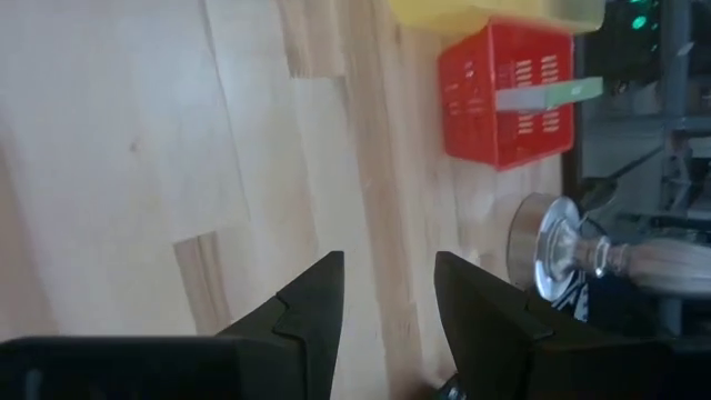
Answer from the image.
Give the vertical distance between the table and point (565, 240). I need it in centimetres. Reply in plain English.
Its height is 4.4 centimeters.
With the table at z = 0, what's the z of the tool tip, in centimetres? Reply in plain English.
The drop is 12.8 centimeters.
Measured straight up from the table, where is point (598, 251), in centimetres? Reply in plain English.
Its height is 7.7 centimeters.
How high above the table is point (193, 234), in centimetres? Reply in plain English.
It's 0.0 centimeters up.
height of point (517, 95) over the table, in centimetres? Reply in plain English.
It's 6.5 centimeters up.
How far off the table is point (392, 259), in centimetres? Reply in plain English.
It's 0.0 centimeters up.
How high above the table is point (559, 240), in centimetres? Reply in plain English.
It's 4.0 centimeters up.
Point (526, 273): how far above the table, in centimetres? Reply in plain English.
Its height is 1.8 centimeters.
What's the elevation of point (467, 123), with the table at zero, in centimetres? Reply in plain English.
Its height is 3.1 centimeters.
